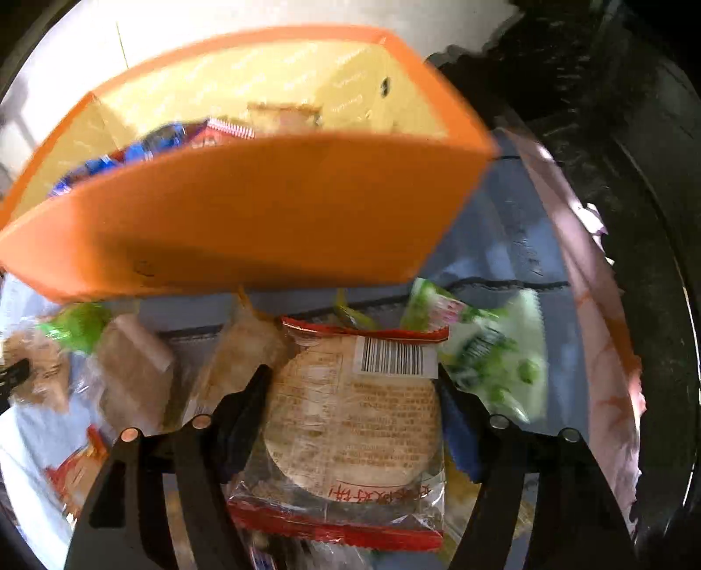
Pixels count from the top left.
camera distance: the point at 412,339 less than the point at 571,262?
Yes.
How far back from the lens is the point at 235,296?
16.0 centimetres.
Find the depth of the point at 133,177.
6.7 centimetres.
Compute the depth of the point at 292,79 in camera coordinates.
19.7 centimetres.
